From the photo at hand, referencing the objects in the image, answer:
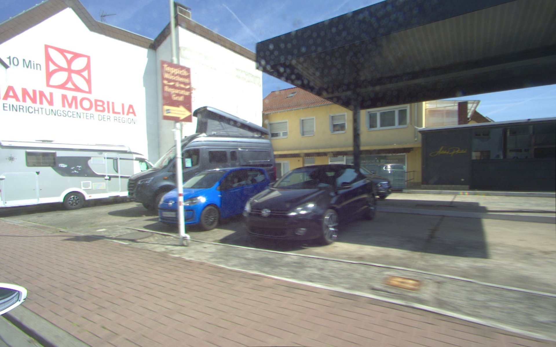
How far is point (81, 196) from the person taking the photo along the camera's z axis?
12.9m

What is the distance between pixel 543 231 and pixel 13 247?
10.7 metres

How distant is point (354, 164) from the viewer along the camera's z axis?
19773 mm

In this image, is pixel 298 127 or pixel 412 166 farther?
pixel 298 127

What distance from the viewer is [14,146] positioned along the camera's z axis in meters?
11.0

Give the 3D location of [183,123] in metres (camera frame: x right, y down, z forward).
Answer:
(-5.80, -3.25, 17.37)

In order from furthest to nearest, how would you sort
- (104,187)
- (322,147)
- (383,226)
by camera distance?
1. (322,147)
2. (104,187)
3. (383,226)

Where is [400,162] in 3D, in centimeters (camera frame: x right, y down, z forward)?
(774, -102, 1811)

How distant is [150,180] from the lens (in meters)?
9.99

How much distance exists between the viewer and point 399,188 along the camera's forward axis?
622 inches

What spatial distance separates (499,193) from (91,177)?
59.4 feet

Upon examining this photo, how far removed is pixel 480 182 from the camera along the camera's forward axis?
13.0m

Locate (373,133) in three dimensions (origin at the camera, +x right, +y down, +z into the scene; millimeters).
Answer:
(6313, -2906, 18775)

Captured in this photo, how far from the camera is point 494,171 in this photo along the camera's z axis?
12681 millimetres

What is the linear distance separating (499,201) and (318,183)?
28.3 ft

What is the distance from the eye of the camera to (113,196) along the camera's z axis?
14.0 meters

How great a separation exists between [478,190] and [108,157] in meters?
17.5

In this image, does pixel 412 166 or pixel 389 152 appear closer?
pixel 412 166

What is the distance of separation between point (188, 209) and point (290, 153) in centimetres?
1468

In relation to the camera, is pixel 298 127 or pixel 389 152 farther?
pixel 298 127

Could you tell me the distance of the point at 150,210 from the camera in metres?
7.30

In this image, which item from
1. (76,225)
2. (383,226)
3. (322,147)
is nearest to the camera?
(383,226)

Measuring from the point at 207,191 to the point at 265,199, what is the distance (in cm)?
287
